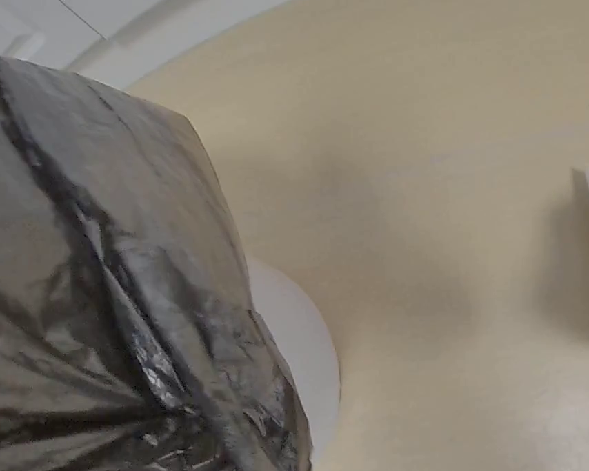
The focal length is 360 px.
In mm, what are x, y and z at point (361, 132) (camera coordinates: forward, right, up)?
(295, 52, 87)

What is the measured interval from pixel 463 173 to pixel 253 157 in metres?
0.189

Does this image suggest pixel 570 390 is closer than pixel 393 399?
Yes

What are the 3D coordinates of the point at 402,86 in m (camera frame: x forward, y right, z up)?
(0.290, 0.085, 0.130)

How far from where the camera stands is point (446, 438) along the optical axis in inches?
7.77

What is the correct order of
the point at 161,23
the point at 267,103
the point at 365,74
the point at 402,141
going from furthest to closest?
1. the point at 161,23
2. the point at 267,103
3. the point at 365,74
4. the point at 402,141

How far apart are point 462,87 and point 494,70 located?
0.106ft

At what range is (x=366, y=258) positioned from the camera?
0.262 metres

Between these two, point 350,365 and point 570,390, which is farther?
point 350,365

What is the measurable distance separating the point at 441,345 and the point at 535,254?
0.299 feet

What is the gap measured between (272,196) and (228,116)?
0.115 m

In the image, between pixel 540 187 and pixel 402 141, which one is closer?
pixel 540 187

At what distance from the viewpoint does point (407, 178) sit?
0.264 metres

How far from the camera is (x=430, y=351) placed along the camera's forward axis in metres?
0.220

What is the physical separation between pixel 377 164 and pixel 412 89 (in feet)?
0.247

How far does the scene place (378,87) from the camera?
300 mm

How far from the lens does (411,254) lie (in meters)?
0.246

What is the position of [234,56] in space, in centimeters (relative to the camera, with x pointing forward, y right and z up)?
(40.2, -7.7, 19.8)

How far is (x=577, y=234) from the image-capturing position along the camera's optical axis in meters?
0.190

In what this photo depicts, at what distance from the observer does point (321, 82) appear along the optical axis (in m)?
0.331

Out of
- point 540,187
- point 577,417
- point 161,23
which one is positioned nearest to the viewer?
point 577,417

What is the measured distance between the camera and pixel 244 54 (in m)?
0.395

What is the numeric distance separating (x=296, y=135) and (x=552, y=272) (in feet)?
0.788
